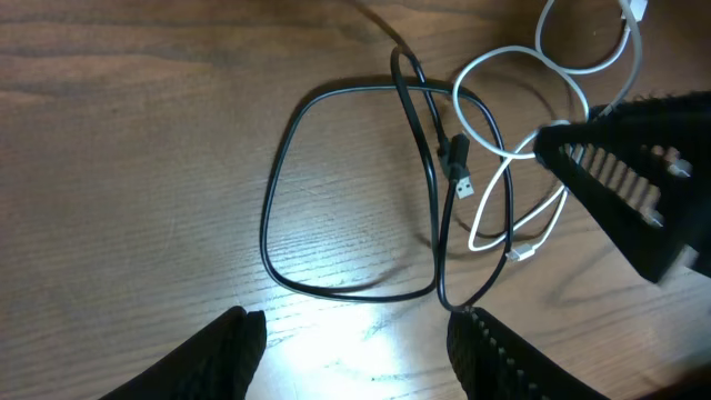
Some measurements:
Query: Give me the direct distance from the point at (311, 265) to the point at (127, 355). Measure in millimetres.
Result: 131 mm
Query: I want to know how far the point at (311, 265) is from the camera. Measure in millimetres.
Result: 248 mm
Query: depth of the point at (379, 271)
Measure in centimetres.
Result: 26.2 cm
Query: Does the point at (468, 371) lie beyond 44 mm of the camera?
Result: Yes
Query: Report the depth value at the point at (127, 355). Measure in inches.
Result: 9.1 in
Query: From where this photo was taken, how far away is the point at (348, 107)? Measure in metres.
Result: 0.231 m
